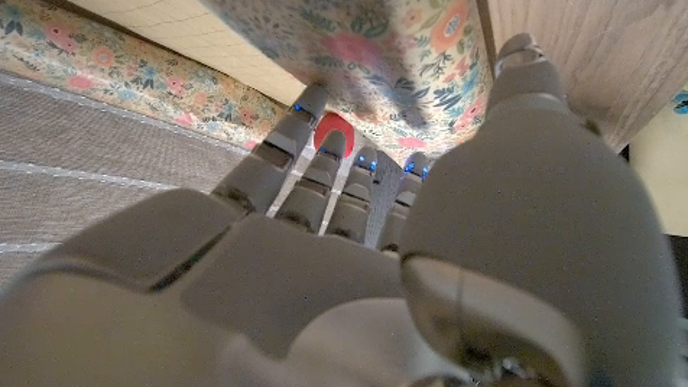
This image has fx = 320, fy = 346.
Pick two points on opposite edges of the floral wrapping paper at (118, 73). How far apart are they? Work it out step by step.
Real size ≈ 9.3 cm
Edges: (108, 103), (131, 37)
Size in pixels = √((131 - 108)² + (103 - 37)²) = 70 px
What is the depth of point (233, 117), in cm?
58.1
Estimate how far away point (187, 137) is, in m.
0.65
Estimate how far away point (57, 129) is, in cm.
48.7
